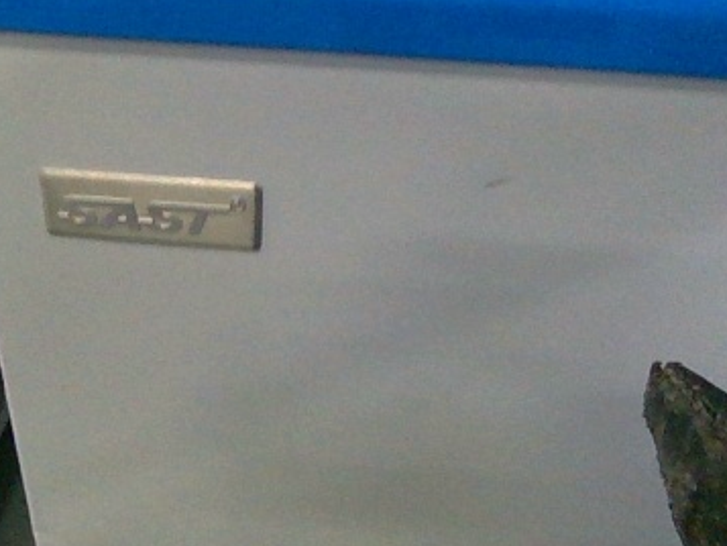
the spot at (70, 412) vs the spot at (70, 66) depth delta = 0.080 metres
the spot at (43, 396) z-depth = 0.312 metres
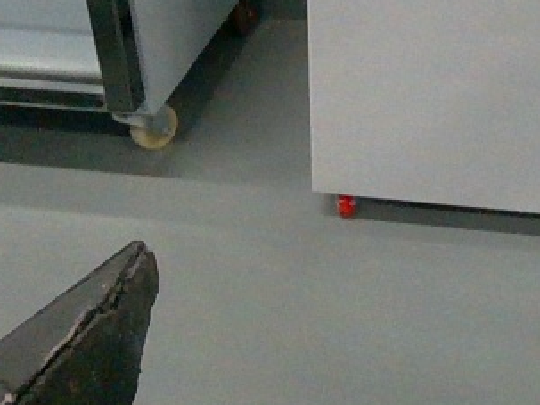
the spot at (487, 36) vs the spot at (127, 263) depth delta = 0.600 metres
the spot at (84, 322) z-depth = 0.085 metres
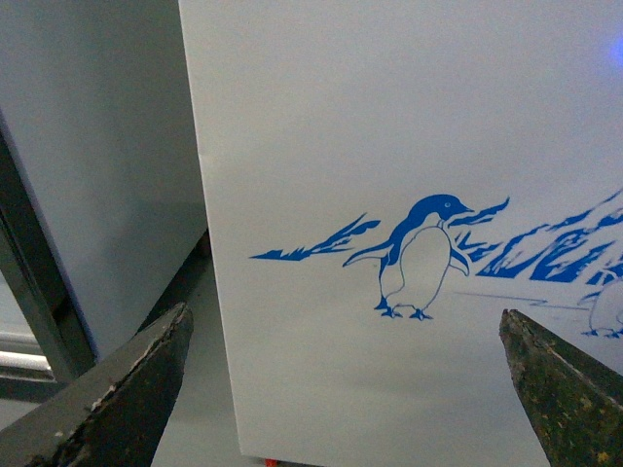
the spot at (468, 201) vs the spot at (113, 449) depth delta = 0.200 metres
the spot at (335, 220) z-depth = 0.287 metres
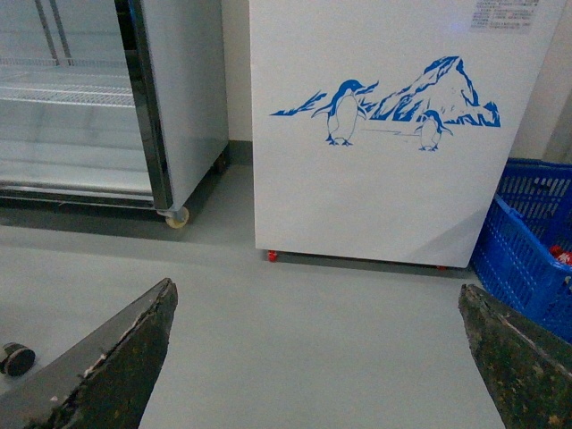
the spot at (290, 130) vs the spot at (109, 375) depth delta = 0.652 metres
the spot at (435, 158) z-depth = 0.714 metres
